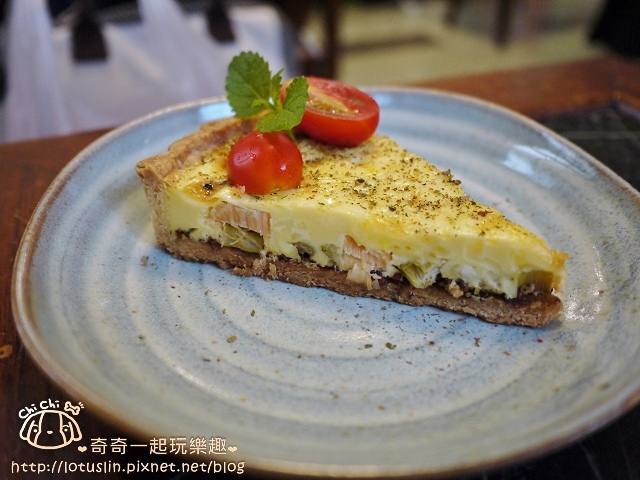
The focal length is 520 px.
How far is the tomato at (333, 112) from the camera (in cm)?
18.1
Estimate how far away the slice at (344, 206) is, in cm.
17.0
